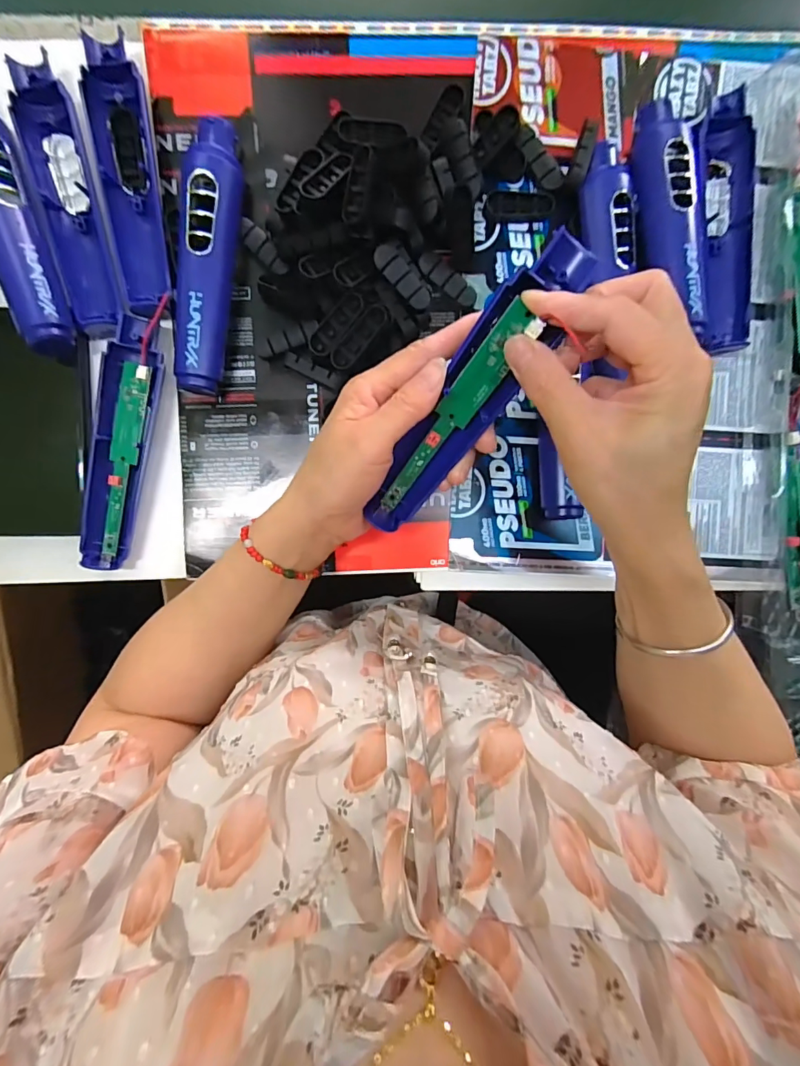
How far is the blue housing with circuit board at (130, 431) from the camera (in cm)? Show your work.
Opposite edges: (139, 318), (103, 570)
Real size: about 17.9 cm
Size in the image = sqrt((139 - 103)^2 + (570 - 318)^2) = 255 px
Focal length: about 460 px
Depth = focal length * real size / size in the image = 460 * 17.9 / 255 = 32.3 cm
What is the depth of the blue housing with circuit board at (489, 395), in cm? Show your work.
Opposite edges: (584, 247), (366, 520)
Real size: about 18.8 cm
Size in the image = sqrt((584 - 366)^2 + (520 - 247)^2) = 349 px
Depth = focal length * real size / size in the image = 460 * 18.8 / 349 = 24.8 cm
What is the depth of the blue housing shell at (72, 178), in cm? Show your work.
Opposite edges: (28, 64), (112, 335)
Real size: about 19.0 cm
Size in the image = sqrt((112 - 28)^2 + (335 - 64)^2) = 284 px
Depth = focal length * real size / size in the image = 460 * 19.0 / 284 = 30.8 cm
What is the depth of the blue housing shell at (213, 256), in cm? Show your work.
Opposite edges: (216, 117), (197, 393)
Real size: about 18.6 cm
Size in the image = sqrt((216 - 197)^2 + (393 - 117)^2) = 277 px
Depth = focal length * real size / size in the image = 460 * 18.6 / 277 = 30.9 cm
